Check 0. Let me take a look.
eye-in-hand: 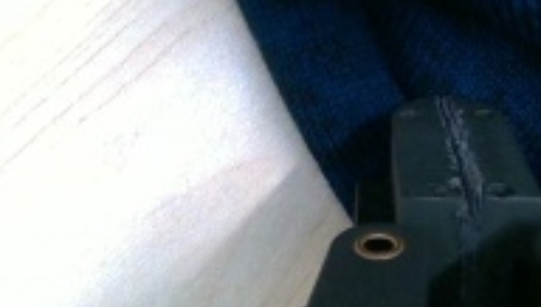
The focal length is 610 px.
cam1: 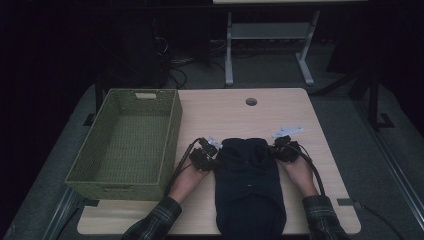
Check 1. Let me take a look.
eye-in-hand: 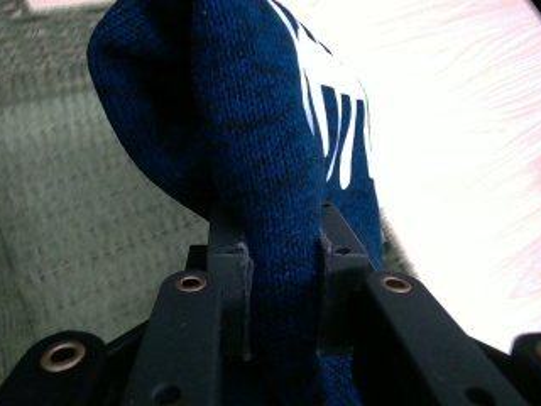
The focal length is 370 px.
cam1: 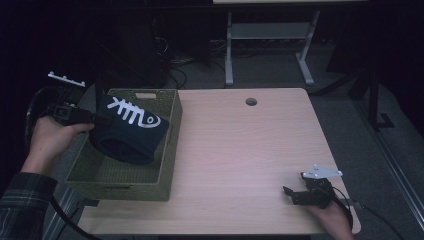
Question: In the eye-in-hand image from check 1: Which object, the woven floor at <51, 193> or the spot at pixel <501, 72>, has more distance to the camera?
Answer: spot at pixel <501, 72>

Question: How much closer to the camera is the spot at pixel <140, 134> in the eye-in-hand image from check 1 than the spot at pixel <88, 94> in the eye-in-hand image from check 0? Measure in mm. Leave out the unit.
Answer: 24

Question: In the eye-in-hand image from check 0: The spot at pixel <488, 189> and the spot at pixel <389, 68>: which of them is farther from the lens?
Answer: spot at pixel <389, 68>

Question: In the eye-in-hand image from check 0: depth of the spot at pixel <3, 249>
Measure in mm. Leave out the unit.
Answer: 119

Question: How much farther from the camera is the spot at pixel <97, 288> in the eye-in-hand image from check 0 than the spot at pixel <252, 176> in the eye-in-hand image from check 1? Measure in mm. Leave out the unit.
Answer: 32

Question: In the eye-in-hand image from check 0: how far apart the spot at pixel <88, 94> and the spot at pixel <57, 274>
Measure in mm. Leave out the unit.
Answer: 33

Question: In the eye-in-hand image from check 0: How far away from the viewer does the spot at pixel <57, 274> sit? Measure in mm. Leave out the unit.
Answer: 117

